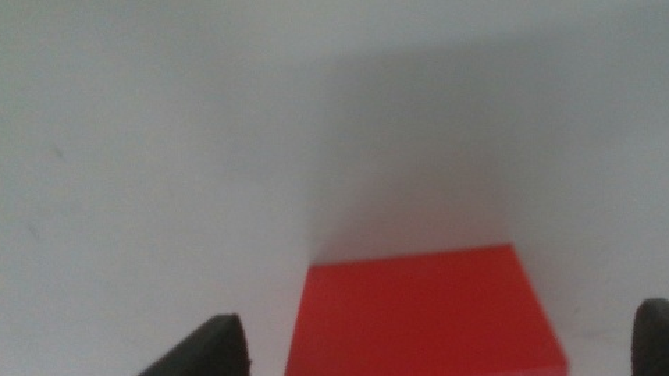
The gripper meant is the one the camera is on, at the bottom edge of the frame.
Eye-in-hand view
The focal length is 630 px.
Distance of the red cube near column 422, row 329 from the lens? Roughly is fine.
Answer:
12 cm
